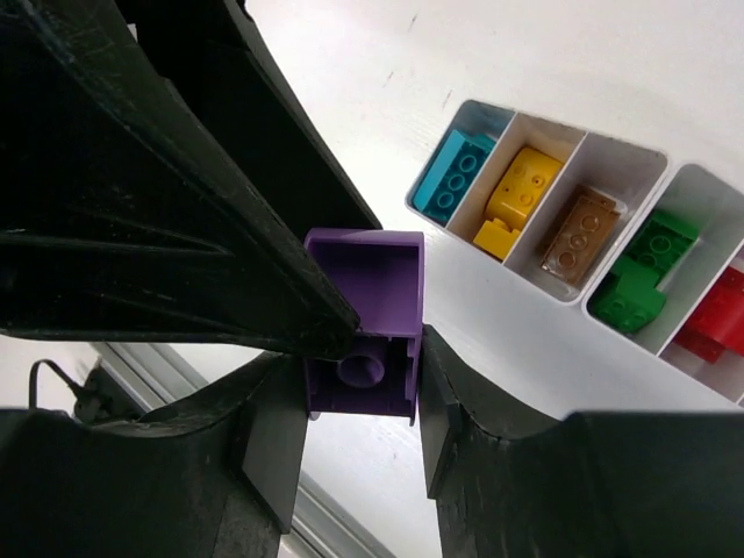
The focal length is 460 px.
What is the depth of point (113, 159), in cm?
8.1
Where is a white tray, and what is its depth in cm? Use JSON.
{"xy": [651, 157], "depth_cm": 24.5}
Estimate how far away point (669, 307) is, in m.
0.284
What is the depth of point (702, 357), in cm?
31.7
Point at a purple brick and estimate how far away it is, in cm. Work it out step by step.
Location: (366, 291)
Edge pixels: (359, 413), (365, 230)
Span in the image = √((365 − 359)² + (413 − 230)²) = 183 px
Physical span ≈ 5.5 cm
Depth = focal length × physical span ÷ span in the image = 460 × 5.5 ÷ 183 = 13.8 cm
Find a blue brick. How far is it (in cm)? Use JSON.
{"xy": [456, 174], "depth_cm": 33.4}
